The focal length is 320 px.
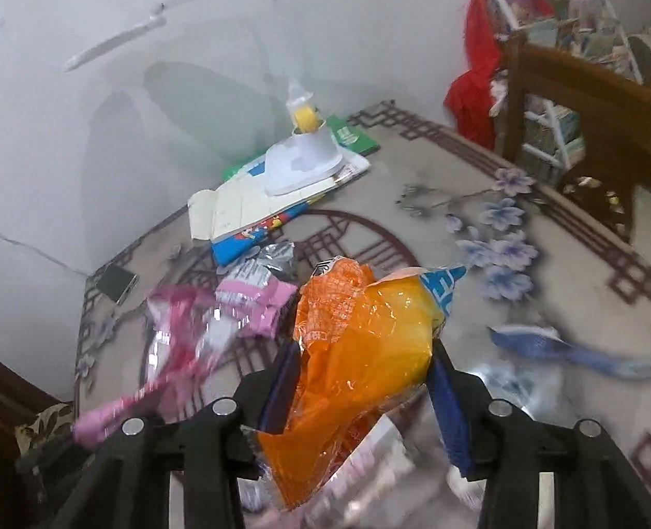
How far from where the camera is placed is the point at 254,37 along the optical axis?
1.741 ft

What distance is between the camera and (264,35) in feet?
1.760

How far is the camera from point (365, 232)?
0.440 m

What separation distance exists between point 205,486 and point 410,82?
35.33 inches

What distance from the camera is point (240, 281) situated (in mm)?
354

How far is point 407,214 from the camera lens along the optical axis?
1.435ft

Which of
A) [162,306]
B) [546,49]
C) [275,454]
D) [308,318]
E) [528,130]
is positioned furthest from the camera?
[528,130]

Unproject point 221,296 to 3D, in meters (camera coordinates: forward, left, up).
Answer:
(0.351, 0.119, -0.036)

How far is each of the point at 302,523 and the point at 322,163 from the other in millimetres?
498

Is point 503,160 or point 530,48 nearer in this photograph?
point 530,48

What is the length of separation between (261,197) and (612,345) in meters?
0.553

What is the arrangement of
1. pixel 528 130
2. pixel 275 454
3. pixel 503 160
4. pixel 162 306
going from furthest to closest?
pixel 528 130, pixel 503 160, pixel 162 306, pixel 275 454

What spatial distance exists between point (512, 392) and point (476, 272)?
14.9 cm

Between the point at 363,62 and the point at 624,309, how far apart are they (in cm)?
72.6

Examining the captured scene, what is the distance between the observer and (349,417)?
0.095 m

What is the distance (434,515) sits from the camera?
0.199 meters

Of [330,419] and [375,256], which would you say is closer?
[330,419]

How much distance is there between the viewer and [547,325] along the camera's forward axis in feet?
0.884

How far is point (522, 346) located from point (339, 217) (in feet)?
1.035

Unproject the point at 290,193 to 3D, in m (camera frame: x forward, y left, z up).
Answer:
(0.516, 0.060, 0.117)

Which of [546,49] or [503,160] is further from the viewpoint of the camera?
[503,160]

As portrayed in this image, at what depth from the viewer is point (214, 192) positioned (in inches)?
23.50

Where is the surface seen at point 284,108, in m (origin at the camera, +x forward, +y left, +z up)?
(0.666, 0.100, 0.355)
